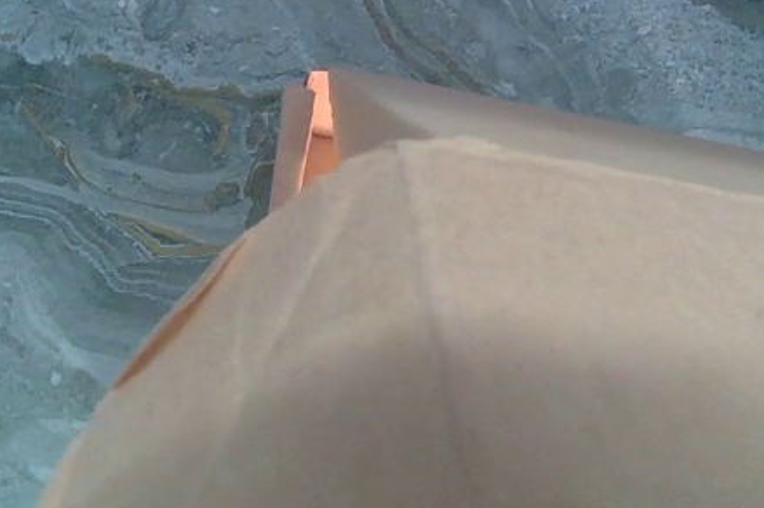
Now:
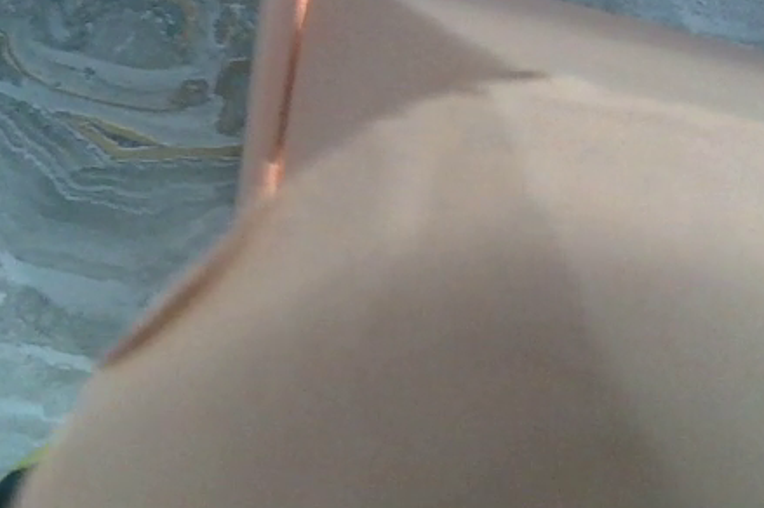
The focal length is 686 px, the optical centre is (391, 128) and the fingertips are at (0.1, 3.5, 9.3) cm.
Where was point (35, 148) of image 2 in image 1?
[89, 246]
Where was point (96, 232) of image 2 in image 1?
[139, 321]
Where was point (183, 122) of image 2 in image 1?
[216, 221]
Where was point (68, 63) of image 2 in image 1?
[119, 170]
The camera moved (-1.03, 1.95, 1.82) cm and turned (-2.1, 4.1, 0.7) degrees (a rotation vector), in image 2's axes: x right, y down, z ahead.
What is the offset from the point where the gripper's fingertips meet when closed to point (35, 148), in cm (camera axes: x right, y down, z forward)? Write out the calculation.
In image 1: (89, 246)
Lens distortion: small
Corrected for the turn = (89, 246) rotated by (2.1, -4.1, -0.7) degrees = (32, 228)
Parallax in y = 228 - 148 = 80 px
Pixels from centre = 228 - 128 = 100 px
Depth = (focal length · move down - pixels from centre · move ahead) / parallax = (686 · 1.95 - 100 · 1.82) / 80 = (1337.7 - 182) / 80 = 1155.7 / 80 = 14.4 cm
Right of the camera = (x - centre x) · depth / focal length = (35 - 391) · 14.4 / 686 = -7.5 cm
Down from the camera = (y - centre y) · depth / focal length = (148 - 128) · 14.4 / 686 = 0.4 cm
From the fingertips = (right, down, depth) - fingertips = (-7.5, 0.4, 14.4) - (0.1, 3.5, 9.3) = (-7.6, -3.1, 5.1) cm
If I closed now, would that point be between the fingertips? no
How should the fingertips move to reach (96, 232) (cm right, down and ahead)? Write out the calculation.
In image 1: (139, 321)
Lens distortion: small
Corrected for the turn = (139, 321) rotated by (2.1, -4.1, -0.7) degrees = (87, 303)
Parallax in y = 303 - 232 = 71 px
Pixels from centre = 303 - 128 = 175 px
Depth = (focal length · move down - pixels from centre · move ahead) / parallax = (686 · 1.95 - 175 · 1.82) / 71 = (1337.7 - 318.5) / 71 = 1019.2 / 71 = 14.4 cm
Right of the camera = (x - centre x) · depth / focal length = (96 - 391) · 14.4 / 686 = -6.2 cm
Down from the camera = (y - centre y) · depth / focal length = (232 - 128) · 14.4 / 686 = 2.2 cm
From the fingertips = (right, down, depth) - fingertips = (-6.2, 2.2, 14.4) - (0.1, 3.5, 9.3) = (-6.3, -1.3, 5.1) cm
If I closed now, would that point be between the fingertips? no
